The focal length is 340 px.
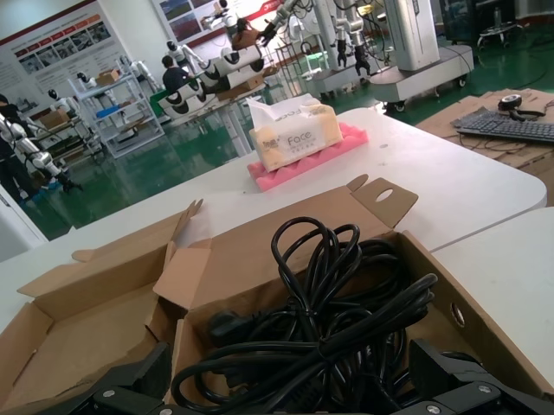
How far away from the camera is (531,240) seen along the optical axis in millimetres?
327

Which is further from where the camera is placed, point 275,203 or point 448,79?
point 448,79

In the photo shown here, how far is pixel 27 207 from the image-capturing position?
5.136 metres

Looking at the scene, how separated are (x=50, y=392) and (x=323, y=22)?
3389 mm

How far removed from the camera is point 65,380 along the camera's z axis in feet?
1.293

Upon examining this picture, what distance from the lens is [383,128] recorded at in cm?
69.9

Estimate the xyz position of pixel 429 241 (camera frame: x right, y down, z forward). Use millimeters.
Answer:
(169, 36, 377)

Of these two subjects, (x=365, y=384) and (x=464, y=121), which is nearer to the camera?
(x=365, y=384)

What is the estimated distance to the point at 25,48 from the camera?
564.5cm

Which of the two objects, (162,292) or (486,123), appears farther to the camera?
(486,123)

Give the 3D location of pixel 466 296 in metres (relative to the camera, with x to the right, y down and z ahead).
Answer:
(0.135, 0.063, 0.241)

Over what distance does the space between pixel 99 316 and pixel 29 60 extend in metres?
7.084

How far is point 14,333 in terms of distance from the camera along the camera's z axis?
1.504ft

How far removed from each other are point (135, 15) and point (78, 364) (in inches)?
269.91

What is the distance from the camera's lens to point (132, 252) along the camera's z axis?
544 millimetres

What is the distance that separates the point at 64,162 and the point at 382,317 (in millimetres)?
7037

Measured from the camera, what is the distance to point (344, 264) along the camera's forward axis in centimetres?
31.3
